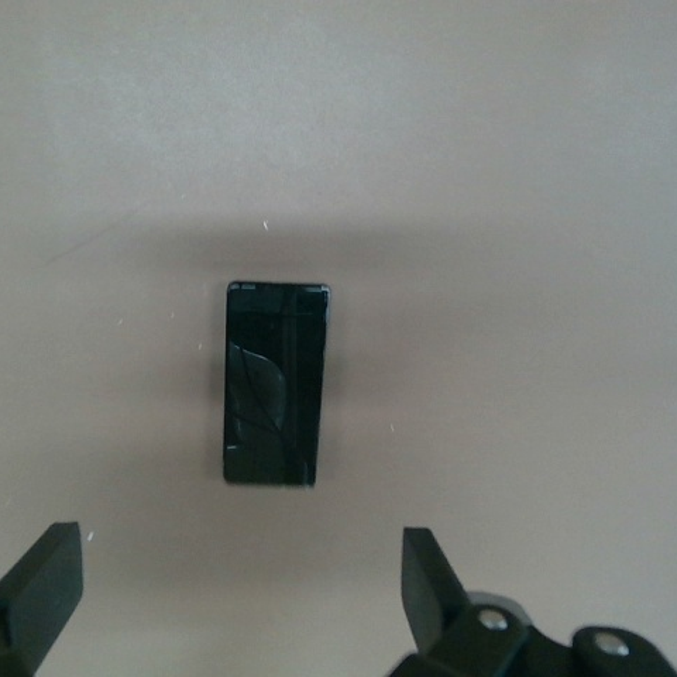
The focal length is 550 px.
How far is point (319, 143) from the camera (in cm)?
35.7
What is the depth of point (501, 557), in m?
0.459
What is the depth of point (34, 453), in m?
0.412
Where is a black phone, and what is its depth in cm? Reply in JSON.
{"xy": [274, 320], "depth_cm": 38.3}
